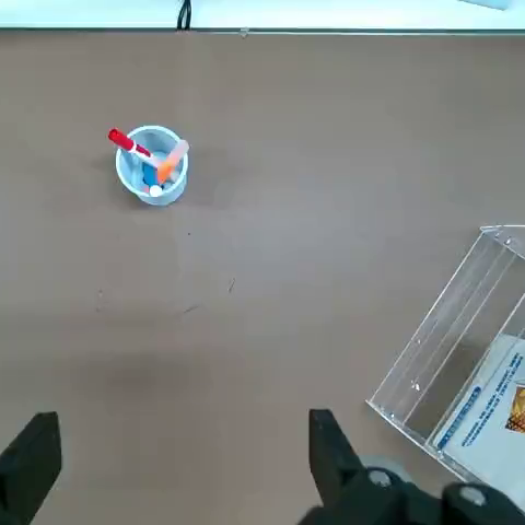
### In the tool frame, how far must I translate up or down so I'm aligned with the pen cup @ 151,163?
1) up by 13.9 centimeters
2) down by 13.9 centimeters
1

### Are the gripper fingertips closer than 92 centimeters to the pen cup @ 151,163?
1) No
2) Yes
2

